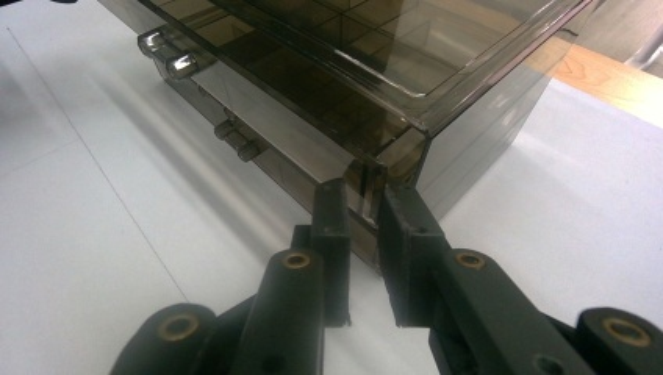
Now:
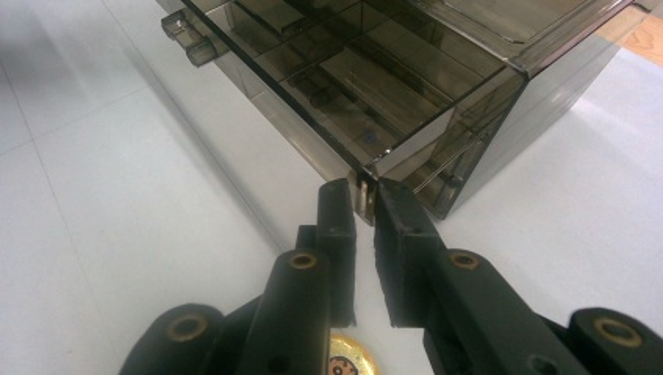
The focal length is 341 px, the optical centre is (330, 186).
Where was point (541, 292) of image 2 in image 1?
hidden
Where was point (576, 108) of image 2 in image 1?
[517, 142]
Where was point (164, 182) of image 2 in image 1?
[76, 251]
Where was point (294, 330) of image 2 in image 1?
on the gripper
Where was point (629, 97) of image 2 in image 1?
[567, 128]
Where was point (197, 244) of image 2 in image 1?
[108, 325]
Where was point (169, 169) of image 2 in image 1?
[83, 236]
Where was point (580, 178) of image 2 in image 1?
[527, 217]
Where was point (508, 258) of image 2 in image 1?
hidden
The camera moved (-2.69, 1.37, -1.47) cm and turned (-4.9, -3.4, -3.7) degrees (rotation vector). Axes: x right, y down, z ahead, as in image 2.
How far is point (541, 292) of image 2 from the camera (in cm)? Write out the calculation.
In image 1: hidden, so can't triangulate
Depth by eye ≈ 16.9 cm
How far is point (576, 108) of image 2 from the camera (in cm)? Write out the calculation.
In image 1: (517, 142)
Lens distortion: small
With the camera's turn undone = (517, 142) rotated by (4.9, 3.4, 3.7) degrees = (551, 123)
Disparity in x = 551 − 576 = -25 px
Pixels from centre = 551 − 330 = 221 px
Depth = (focal length × move right − pixels from centre × move ahead) ÷ disparity = (341 × (-2.69) − 221 × (-1.47)) ÷ (-25) = (-917.29 − (-324.87)) ÷ (-25) = -592.42 ÷ (-25) = 23.7 cm
